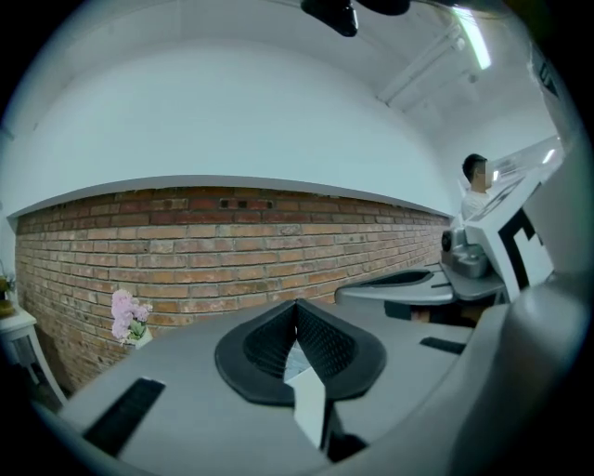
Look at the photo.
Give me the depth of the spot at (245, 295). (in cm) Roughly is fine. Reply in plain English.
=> Seen from the camera, the spot at (245, 295) lies at a depth of 51 centimetres.
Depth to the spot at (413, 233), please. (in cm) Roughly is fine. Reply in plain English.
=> The depth of the spot at (413, 233) is 103 centimetres.
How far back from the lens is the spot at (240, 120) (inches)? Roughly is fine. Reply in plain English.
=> The spot at (240, 120) has a depth from the camera of 18 inches.
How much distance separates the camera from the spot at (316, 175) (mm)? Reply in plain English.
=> Along the camera's viewing axis, the spot at (316, 175) is 550 millimetres out.
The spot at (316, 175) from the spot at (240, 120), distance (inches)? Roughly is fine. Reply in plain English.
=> The Euclidean distance from the spot at (316, 175) to the spot at (240, 120) measures 16 inches.
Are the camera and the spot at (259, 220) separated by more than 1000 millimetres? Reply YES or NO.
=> NO
